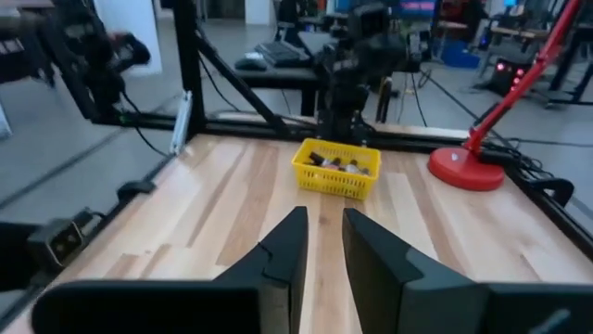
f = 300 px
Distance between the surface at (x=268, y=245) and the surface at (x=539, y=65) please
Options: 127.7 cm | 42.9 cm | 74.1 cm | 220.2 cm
74.1 cm
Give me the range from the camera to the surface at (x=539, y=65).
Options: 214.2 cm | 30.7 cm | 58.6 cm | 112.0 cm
58.6 cm
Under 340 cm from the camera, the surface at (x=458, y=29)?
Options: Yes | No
No
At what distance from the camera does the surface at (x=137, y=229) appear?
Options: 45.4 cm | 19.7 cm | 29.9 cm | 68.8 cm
45.4 cm
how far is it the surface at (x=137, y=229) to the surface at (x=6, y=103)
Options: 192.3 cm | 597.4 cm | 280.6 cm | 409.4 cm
409.4 cm
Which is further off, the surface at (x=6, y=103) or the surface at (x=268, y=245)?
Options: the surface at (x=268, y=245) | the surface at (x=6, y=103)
the surface at (x=6, y=103)
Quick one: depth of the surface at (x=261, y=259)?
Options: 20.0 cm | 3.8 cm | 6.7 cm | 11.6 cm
6.7 cm
